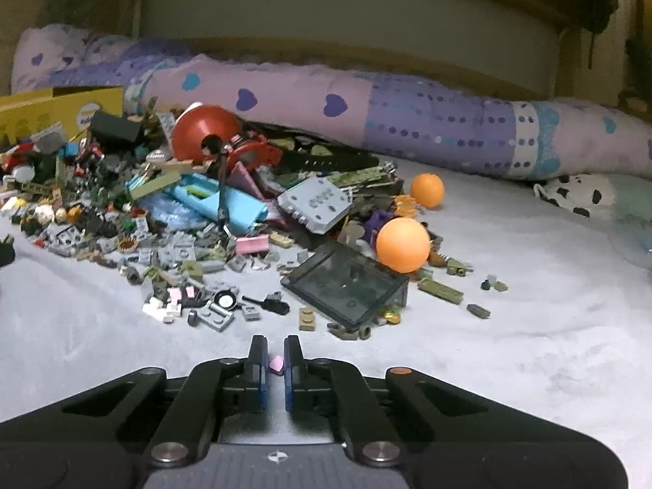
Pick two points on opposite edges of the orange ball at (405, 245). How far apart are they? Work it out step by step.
Actual size ≈ 4.0 cm
Opposite edges: (379, 230), (427, 258)
Size in pixels = √((427 - 379)² + (258 - 230)²) = 56 px
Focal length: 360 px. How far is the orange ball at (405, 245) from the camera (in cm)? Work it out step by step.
Depth = focal length · actual size / size in pixels = 360 · 4.0 / 56 = 25.7 cm
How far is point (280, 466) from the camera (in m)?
0.053
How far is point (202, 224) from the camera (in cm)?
28.9
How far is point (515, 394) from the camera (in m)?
0.141
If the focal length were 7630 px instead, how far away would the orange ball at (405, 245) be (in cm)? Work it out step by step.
Depth = focal length · actual size / size in pixels = 7630 · 4.0 / 56 = 545.0 cm
